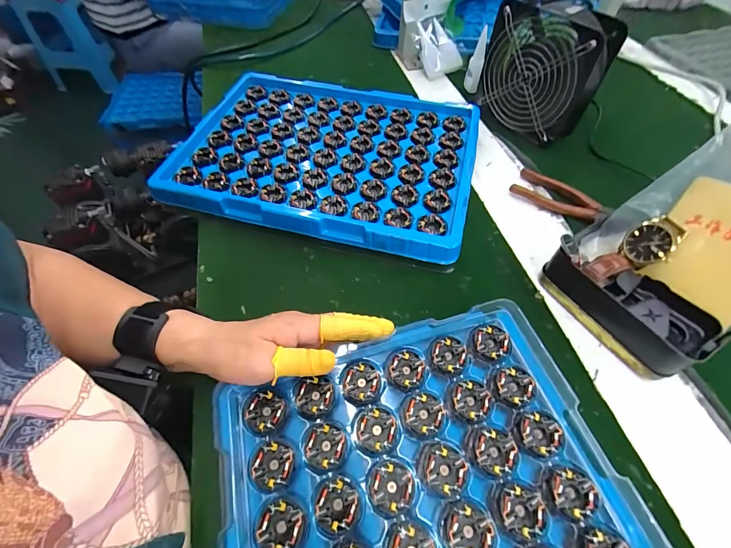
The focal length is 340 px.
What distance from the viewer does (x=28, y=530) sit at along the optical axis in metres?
0.143

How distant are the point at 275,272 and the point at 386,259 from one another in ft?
0.411

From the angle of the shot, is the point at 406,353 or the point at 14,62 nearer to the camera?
the point at 406,353

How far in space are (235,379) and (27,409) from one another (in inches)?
4.38

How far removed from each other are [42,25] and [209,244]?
2298 mm

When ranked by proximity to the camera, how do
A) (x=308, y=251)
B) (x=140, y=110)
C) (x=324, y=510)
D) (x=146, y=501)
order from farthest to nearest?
(x=140, y=110)
(x=308, y=251)
(x=324, y=510)
(x=146, y=501)

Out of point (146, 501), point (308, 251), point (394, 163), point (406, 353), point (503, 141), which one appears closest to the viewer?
point (146, 501)

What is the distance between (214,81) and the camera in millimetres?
636

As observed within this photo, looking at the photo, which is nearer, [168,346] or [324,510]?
[324,510]

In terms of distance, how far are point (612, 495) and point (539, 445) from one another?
0.178 feet

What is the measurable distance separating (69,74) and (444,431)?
2.550 m

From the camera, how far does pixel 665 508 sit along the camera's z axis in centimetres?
25.9

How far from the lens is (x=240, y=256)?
0.387 metres

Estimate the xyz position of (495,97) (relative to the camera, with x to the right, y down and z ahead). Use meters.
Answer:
(0.196, -0.267, 0.507)

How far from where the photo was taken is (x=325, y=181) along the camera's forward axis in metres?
0.413

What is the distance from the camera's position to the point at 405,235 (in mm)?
350

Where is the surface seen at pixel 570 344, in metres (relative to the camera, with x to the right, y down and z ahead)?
(0.201, 0.069, 0.332)

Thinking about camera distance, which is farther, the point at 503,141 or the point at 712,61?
the point at 712,61

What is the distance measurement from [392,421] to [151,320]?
206 millimetres

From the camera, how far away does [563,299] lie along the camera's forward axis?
0.348 m

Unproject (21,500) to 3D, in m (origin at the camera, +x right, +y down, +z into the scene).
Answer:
(-0.150, 0.099, 0.147)

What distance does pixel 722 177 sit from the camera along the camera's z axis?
285 millimetres

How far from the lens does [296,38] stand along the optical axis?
2.418ft
